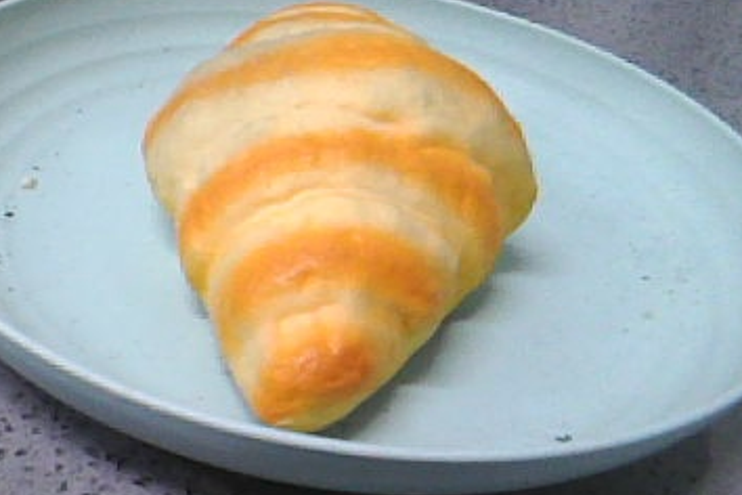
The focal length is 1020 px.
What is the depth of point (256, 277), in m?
0.19
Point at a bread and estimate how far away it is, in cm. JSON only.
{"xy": [342, 194], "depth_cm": 19.0}
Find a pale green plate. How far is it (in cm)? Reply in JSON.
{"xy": [40, 238], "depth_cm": 23.1}
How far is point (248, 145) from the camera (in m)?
0.20
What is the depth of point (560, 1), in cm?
39.9
